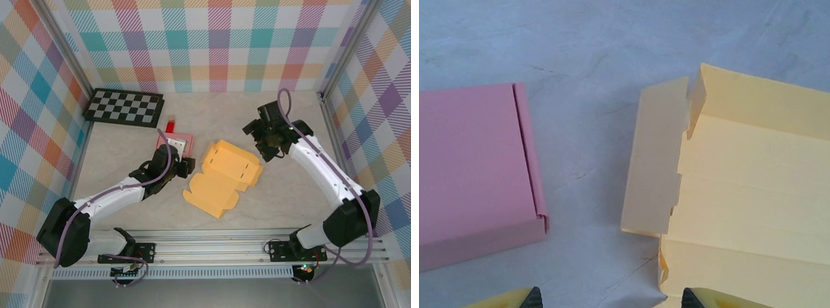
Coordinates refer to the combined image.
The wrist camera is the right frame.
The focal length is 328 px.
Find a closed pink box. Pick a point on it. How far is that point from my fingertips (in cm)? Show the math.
Where the fingertips would meet: at (611, 305), depth ≈ 9.3 cm
Closed pink box: at (434, 177), depth ≈ 18.8 cm
Ahead = object depth − fingertip depth = 18.8 − 9.3 = 9.5 cm
Right of the fingertips ≈ -10.2 cm
Down from the fingertips ≈ -3.8 cm
Distance = √(ahead² + right² + down²) = √(9.5² + (-10.2)² + (-3.8)²) = 14.4 cm
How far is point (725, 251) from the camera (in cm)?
24.1
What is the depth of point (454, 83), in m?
0.273
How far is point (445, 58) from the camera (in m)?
0.284
